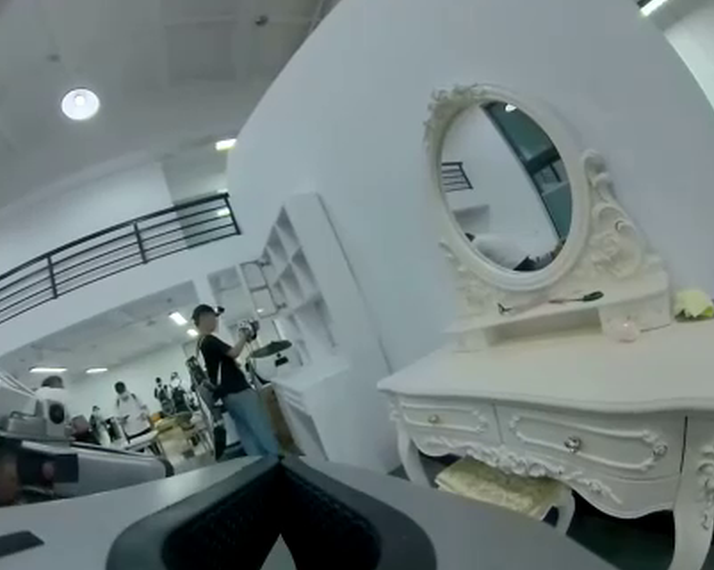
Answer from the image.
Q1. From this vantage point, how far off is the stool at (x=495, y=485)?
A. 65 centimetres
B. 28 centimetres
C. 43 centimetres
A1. A

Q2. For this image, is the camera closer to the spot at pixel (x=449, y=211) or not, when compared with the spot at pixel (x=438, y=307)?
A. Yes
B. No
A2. A

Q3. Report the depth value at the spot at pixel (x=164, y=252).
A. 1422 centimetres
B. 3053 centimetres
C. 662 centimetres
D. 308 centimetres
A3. D

